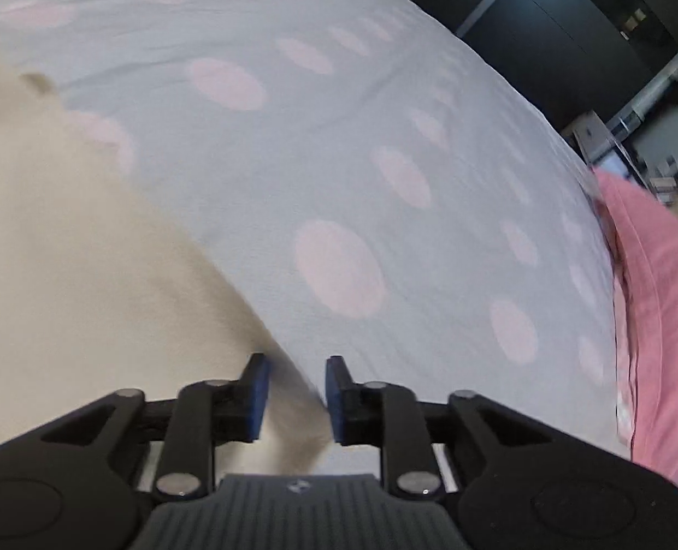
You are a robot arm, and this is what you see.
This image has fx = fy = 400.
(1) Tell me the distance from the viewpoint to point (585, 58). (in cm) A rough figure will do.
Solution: ~163 cm
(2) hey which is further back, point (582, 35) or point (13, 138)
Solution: point (582, 35)
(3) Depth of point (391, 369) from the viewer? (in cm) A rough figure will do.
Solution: ~25 cm
